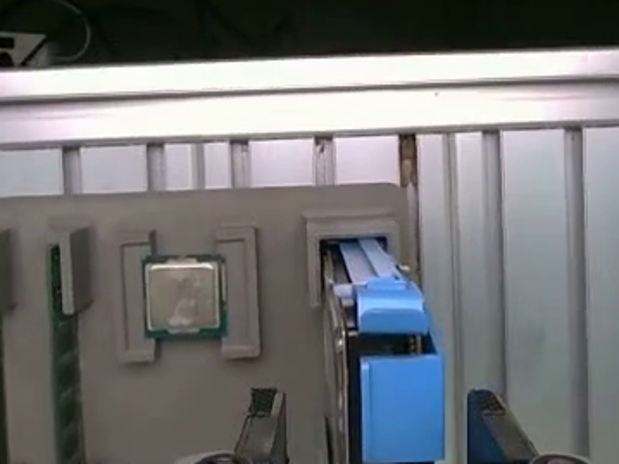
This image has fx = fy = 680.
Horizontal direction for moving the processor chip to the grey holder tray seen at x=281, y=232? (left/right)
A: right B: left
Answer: A
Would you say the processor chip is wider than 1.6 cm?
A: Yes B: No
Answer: A
